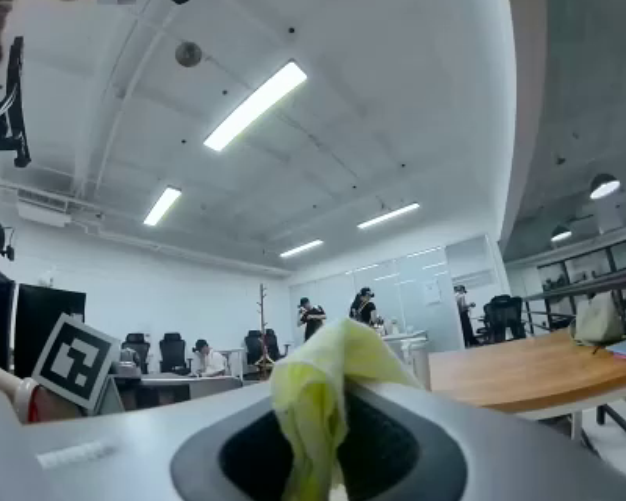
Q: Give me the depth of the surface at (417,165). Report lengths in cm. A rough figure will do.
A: about 401 cm
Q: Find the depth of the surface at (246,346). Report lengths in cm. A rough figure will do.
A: about 520 cm
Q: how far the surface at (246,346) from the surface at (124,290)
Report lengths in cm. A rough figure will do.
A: about 286 cm
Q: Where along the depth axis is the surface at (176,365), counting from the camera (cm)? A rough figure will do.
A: about 389 cm
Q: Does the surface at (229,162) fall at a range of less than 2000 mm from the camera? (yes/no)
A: no
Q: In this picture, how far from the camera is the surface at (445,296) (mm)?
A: about 4162 mm
